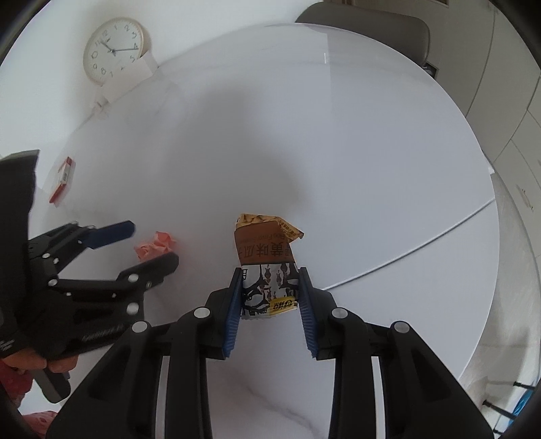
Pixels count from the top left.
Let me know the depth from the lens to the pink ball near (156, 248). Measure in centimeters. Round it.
17 cm

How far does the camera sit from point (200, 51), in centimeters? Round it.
45 cm

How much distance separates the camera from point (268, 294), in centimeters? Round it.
11 cm

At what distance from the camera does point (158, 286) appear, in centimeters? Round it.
18 cm

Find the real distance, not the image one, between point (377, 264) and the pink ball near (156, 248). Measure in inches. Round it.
8 in

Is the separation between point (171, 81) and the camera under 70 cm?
Yes

